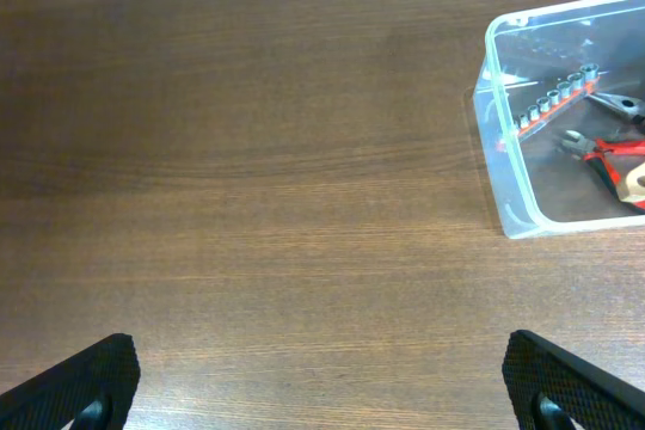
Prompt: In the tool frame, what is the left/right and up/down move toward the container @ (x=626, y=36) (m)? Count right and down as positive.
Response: [0.273, -0.065]

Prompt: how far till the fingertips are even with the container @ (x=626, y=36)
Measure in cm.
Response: 31.2

